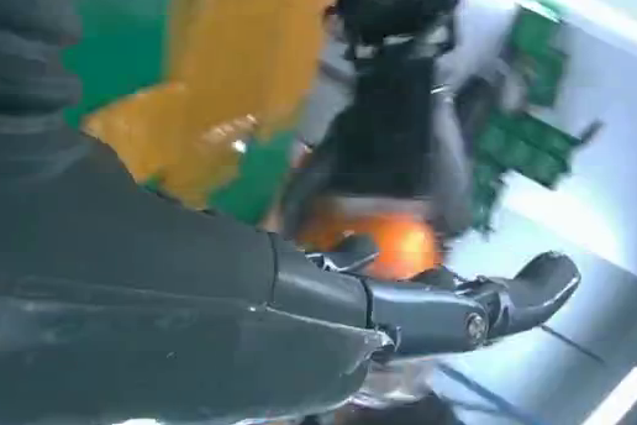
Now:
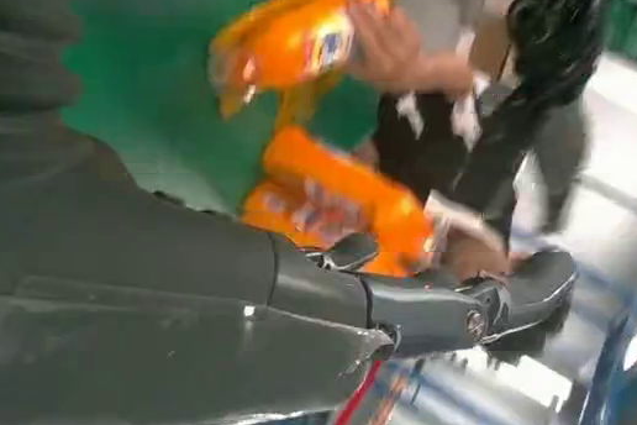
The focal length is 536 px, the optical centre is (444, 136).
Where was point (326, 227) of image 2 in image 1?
hidden
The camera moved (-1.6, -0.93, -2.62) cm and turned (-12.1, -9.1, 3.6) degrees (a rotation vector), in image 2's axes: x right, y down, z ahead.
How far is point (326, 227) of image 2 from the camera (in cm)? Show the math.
In image 1: hidden, so can't triangulate
Depth by eye ≈ 83.4 cm
